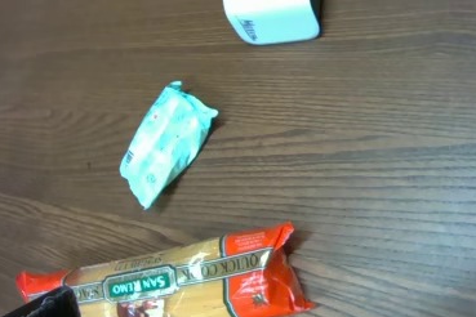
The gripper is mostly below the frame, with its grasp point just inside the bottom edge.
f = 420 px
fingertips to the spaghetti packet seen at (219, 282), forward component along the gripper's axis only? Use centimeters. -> 20.8 centimeters
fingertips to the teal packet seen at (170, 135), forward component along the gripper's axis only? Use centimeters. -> 33.7 centimeters
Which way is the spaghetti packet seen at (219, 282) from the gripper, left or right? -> left
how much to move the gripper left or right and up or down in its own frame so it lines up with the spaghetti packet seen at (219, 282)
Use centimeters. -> left: 5.3 centimeters; down: 17.4 centimeters
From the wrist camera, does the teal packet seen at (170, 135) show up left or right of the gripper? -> left
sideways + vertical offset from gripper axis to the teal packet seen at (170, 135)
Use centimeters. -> left: 11.7 centimeters; down: 9.0 centimeters
